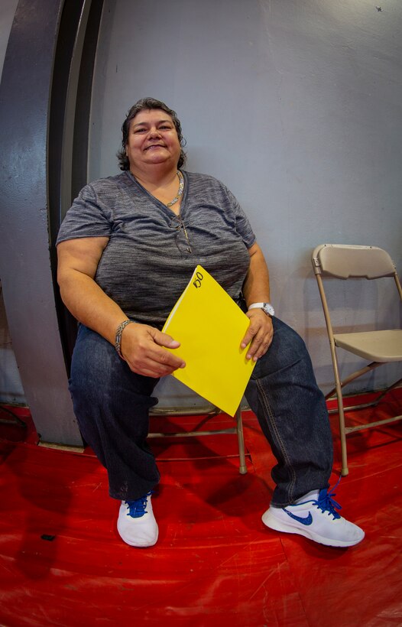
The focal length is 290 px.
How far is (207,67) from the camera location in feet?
4.81

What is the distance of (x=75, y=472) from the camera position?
4.02ft

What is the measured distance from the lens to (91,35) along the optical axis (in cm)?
142

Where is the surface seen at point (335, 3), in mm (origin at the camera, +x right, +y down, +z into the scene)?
(725, -1676, 1549)

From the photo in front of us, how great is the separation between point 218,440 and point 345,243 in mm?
1338

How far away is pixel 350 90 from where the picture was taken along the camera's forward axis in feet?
5.27

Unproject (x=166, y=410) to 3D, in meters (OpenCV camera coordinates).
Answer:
(-0.20, 0.56, 1.64)

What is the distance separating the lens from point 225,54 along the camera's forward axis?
147 centimetres

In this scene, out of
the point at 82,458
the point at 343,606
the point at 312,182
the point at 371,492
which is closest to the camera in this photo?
the point at 343,606

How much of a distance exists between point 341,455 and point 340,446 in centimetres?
10

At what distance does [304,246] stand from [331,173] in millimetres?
435

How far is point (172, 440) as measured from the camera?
145 centimetres

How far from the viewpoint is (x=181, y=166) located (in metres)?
1.40

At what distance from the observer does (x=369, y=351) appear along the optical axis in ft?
3.97

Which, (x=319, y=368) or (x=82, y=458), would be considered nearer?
(x=82, y=458)

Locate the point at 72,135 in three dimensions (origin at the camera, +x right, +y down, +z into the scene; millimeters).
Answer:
(-604, -834, 1345)

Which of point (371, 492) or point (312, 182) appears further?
point (312, 182)

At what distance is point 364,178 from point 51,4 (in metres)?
1.73

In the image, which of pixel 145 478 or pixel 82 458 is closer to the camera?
pixel 145 478

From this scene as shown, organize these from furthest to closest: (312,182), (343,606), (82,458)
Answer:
(312,182), (82,458), (343,606)

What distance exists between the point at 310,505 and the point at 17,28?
2.17 metres

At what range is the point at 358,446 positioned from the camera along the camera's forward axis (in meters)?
1.38

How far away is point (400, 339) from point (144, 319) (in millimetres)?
1233
